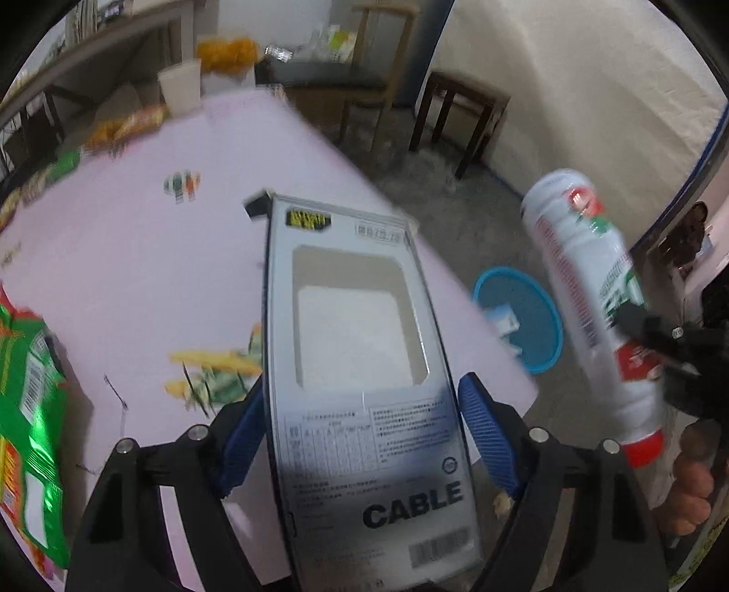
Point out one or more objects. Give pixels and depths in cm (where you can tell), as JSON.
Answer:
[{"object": "pink table", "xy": [137, 273], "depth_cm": 15.3}, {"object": "windowed cable box", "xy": [360, 364]}, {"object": "green snack bag", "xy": [28, 410]}]

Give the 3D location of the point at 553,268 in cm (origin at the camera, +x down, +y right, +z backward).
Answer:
(-2.4, 12.1, -15.0)

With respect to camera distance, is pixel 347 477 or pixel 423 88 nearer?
pixel 347 477

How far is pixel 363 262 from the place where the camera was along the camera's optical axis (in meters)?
0.12

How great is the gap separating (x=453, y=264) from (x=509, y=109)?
0.88 m

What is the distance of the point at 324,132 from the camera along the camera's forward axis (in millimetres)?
1133

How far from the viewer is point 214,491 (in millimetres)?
52

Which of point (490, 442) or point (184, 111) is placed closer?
point (490, 442)

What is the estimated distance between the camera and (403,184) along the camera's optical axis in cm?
101.2

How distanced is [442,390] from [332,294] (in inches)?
2.34

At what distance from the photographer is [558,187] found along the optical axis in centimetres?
14.0

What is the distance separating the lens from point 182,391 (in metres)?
0.12

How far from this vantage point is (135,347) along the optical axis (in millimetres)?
129

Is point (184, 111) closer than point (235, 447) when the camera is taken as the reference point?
No

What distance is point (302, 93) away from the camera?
22.37 inches

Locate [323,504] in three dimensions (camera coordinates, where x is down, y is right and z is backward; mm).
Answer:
(61, -13, -71)

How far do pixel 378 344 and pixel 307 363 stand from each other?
0.03 metres
